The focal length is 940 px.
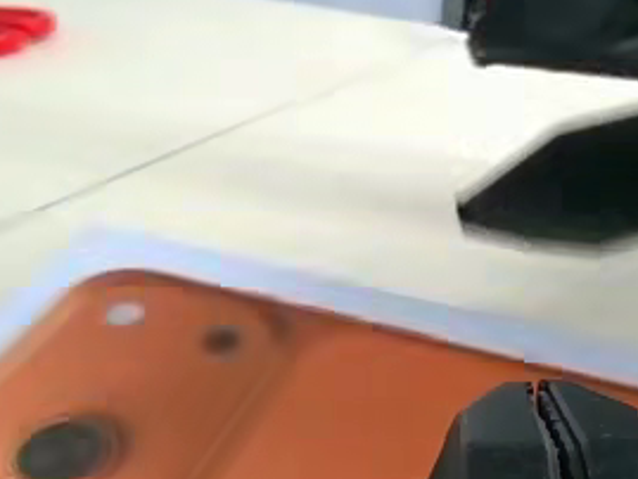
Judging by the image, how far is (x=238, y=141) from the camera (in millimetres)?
411

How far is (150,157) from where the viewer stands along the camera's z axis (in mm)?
384

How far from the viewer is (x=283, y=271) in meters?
0.176

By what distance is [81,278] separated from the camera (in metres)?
0.187

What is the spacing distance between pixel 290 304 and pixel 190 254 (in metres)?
0.027

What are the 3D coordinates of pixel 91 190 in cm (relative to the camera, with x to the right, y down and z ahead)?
(-7.9, -1.6, 34.8)

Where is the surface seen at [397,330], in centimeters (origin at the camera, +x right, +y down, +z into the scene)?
(1.4, 1.6, 16.0)

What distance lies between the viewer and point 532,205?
6.84 inches

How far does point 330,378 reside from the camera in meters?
0.152

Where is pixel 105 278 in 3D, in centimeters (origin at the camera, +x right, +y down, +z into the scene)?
(-4.0, 0.8, 18.5)

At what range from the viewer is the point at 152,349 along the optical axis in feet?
0.534

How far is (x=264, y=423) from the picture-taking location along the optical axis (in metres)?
0.145

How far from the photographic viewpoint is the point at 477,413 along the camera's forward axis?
81 mm
